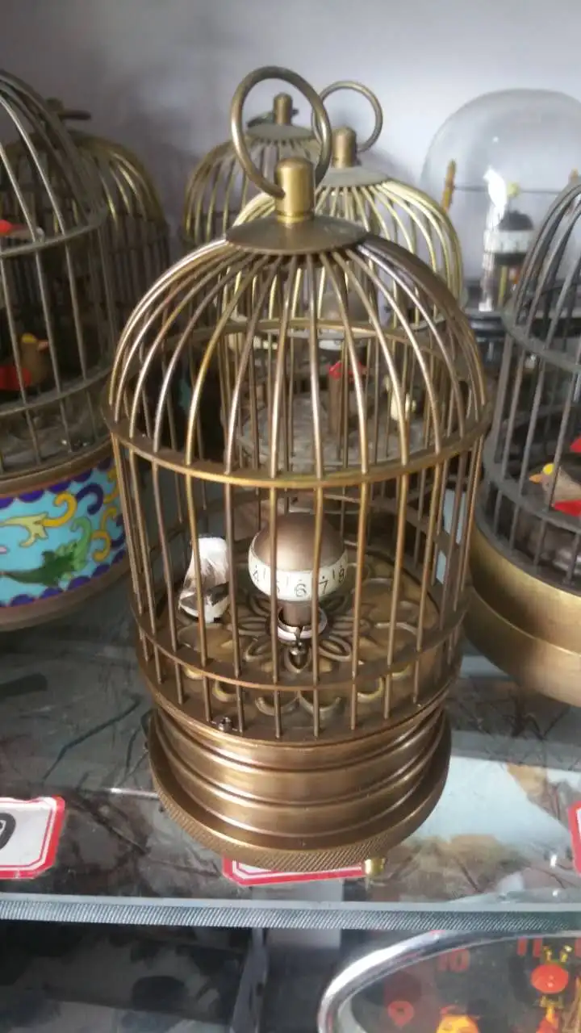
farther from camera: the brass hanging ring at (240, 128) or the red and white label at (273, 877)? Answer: The red and white label.
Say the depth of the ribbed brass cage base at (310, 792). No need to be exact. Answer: Around 38 cm.
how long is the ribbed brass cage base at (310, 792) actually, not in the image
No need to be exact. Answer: Around 8 cm.
